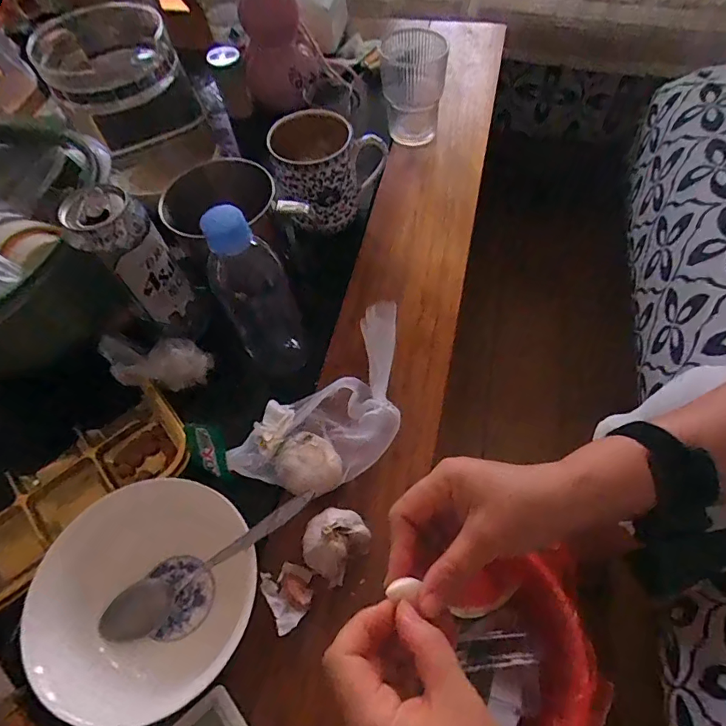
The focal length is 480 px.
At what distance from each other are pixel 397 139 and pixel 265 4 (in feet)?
0.770

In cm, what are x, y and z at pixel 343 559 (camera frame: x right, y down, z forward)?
(-1.5, 15.5, 37.3)

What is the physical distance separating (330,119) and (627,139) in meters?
0.696

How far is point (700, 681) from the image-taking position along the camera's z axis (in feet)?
1.415

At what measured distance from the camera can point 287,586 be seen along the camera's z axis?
379 millimetres

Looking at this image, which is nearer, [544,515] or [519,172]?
[544,515]

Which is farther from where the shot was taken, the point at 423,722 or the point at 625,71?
the point at 625,71

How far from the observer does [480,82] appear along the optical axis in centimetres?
77.2

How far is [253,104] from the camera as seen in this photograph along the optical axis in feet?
2.443

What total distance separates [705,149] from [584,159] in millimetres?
403

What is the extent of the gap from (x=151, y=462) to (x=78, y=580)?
112 mm

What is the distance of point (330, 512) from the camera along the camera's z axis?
1.267 ft

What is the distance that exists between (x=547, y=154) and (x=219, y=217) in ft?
3.039

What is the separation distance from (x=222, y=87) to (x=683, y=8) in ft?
2.483

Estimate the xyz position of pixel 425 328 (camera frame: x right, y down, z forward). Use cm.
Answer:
(6.8, -3.6, 51.1)

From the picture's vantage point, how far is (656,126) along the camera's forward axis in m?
0.769

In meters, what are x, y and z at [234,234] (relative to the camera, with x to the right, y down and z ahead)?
(-0.096, -0.096, 0.369)

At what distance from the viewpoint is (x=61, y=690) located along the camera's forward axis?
31.7cm

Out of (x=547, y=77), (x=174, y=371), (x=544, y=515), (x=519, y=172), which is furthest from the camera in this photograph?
(x=519, y=172)

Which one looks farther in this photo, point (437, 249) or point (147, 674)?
point (437, 249)

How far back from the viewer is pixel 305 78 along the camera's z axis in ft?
2.285

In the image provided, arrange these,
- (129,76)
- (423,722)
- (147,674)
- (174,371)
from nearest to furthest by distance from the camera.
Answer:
(423,722), (147,674), (174,371), (129,76)

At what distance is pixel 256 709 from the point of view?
1.112ft
